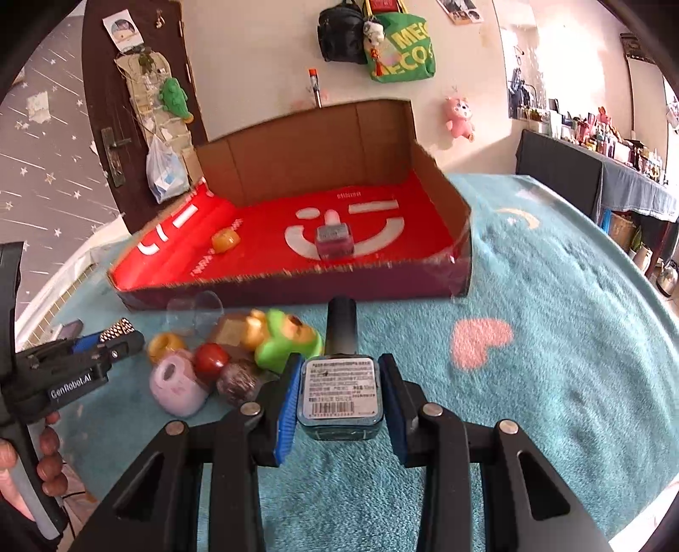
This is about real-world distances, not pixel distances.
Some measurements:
range point (388, 337) to point (312, 289) - 2.5 in.
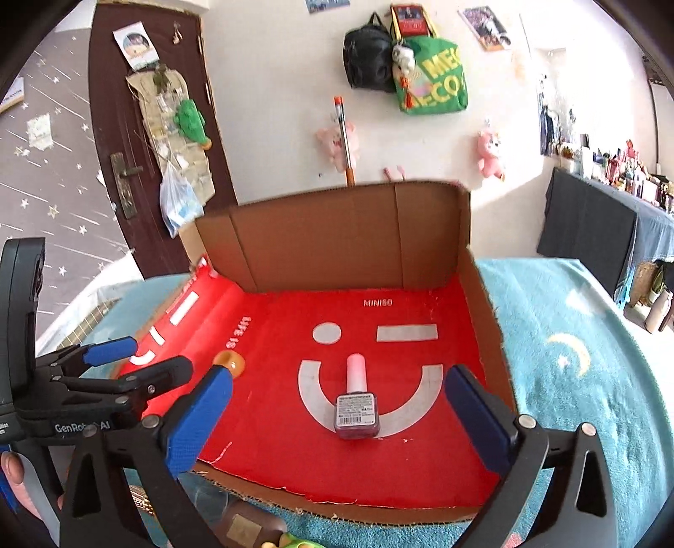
range point (418, 450) to point (183, 304) - 12.9 in.
